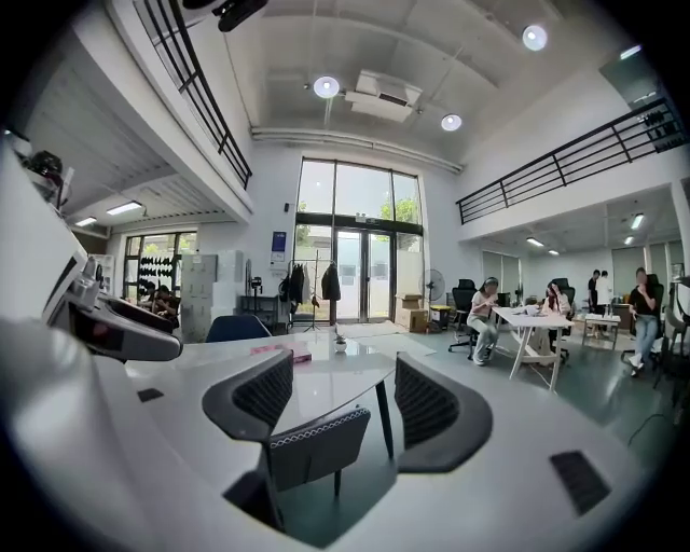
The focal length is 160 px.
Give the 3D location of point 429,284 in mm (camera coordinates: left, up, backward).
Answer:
(-2147, -244, -3853)

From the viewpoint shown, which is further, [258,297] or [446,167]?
[446,167]

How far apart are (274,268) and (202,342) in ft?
7.23

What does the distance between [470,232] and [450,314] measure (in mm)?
2438

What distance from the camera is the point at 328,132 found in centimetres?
329.2

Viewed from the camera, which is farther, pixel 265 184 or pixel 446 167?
pixel 446 167

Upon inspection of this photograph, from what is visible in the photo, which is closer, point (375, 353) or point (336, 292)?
point (375, 353)

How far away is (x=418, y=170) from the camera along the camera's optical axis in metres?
4.15

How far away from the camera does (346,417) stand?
26.1 centimetres

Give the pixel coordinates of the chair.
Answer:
(318, 444)

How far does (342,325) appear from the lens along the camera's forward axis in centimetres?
369.9

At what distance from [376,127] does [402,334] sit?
17.978 ft

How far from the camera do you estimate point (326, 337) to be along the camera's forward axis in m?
0.95

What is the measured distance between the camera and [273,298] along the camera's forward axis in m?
3.09

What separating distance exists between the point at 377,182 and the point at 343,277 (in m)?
2.86

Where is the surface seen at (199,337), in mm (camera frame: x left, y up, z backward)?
(2991, -1310, -2558)

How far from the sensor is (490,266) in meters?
4.41

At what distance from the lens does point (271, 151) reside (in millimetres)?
3485
